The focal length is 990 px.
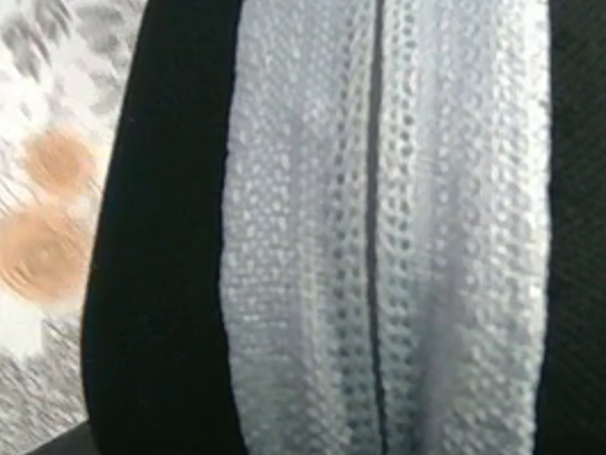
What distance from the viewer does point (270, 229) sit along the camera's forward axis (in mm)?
75

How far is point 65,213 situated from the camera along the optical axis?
1.359 feet

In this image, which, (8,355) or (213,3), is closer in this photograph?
(213,3)

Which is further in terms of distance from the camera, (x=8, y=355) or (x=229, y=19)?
(x=8, y=355)

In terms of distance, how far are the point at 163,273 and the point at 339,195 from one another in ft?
0.049

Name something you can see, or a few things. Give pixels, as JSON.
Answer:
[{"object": "grey zipper band", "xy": [396, 218]}]

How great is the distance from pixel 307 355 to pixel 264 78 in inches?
0.88

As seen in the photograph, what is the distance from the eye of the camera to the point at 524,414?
0.227 ft

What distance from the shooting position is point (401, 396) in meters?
0.072

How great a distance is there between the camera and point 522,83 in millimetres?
75

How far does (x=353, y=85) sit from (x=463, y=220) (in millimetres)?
14

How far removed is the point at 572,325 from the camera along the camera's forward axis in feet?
0.230

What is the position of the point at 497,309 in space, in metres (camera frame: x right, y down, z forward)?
(0.014, 0.006, 0.070)

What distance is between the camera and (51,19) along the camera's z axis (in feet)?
1.485

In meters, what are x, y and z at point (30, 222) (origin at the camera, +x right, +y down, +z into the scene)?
(-0.106, -0.002, 0.407)

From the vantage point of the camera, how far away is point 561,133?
74 millimetres
